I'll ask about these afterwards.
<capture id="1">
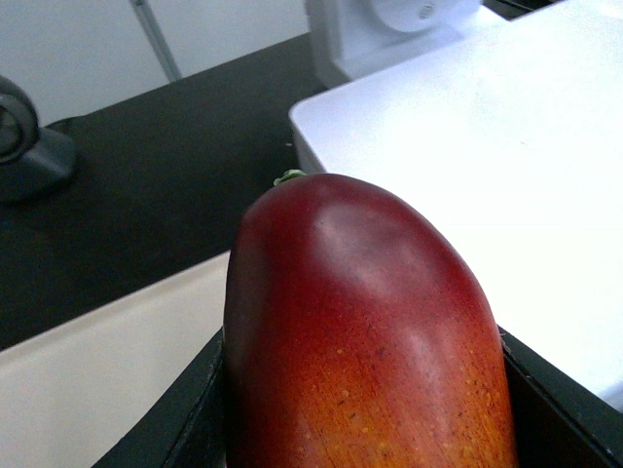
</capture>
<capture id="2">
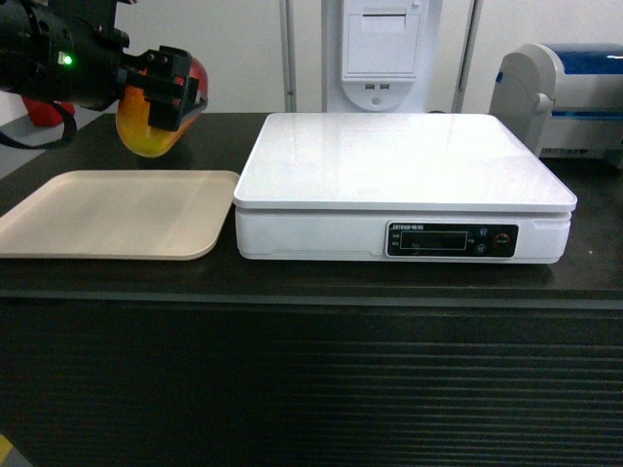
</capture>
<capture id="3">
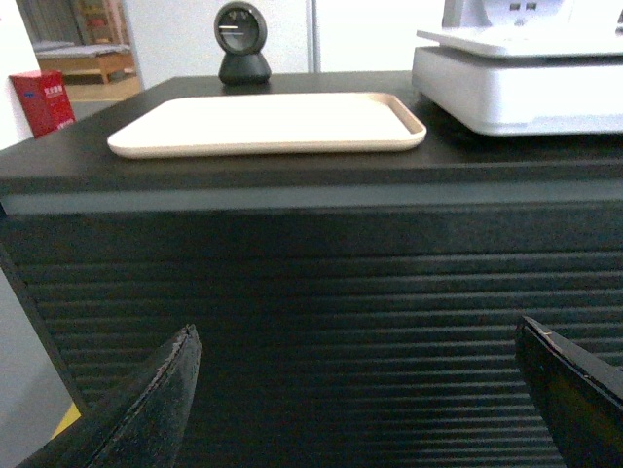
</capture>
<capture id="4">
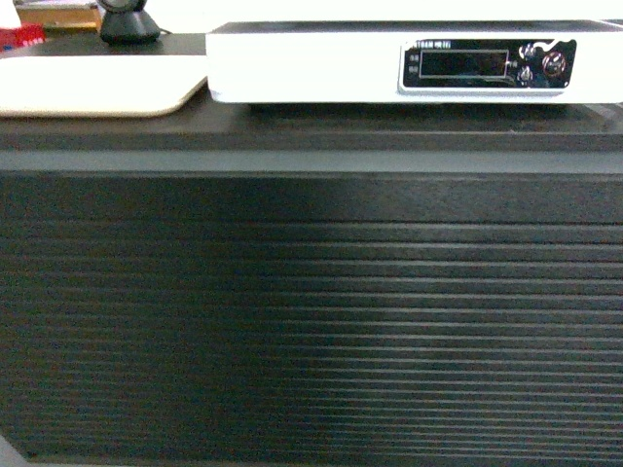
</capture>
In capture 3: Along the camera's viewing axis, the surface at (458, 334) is 15.8 inches out.
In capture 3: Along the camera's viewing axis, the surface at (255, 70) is 28.1 inches out.
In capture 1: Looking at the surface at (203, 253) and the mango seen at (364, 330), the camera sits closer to the mango seen at (364, 330).
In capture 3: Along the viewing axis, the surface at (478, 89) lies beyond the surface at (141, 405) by 10.1 inches.
